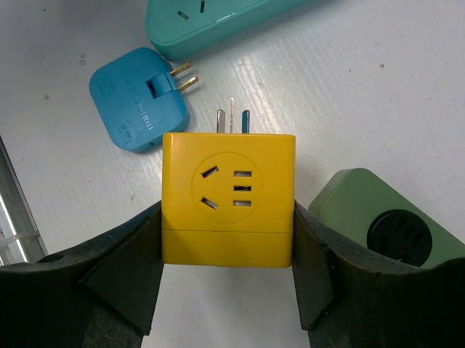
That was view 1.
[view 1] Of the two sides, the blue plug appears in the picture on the left.
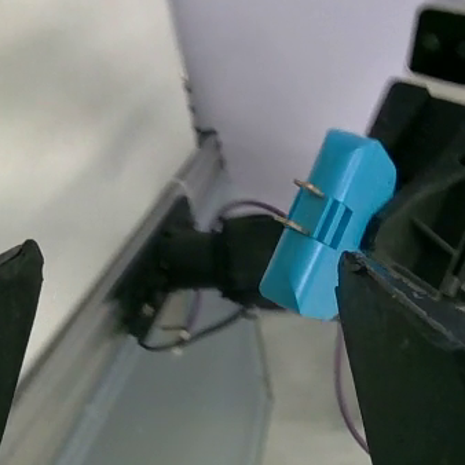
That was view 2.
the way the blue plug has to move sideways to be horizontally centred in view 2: left.
